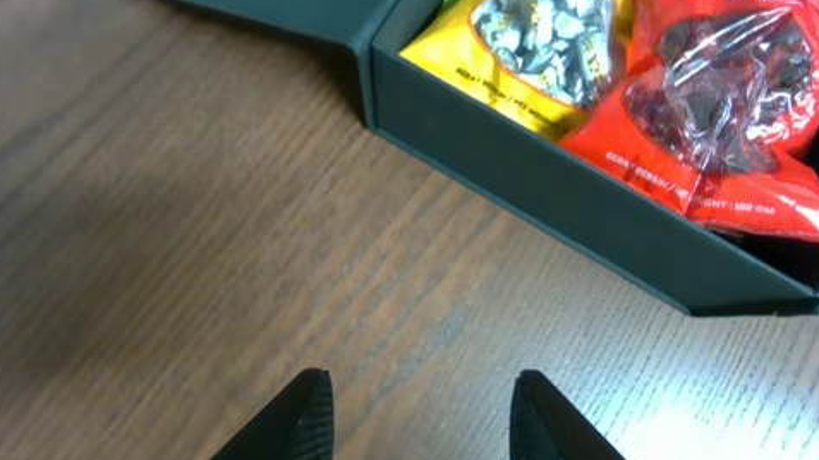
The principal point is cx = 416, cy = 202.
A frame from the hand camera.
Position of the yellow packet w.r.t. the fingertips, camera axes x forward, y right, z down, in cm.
(13.3, 4.4, -9.7)

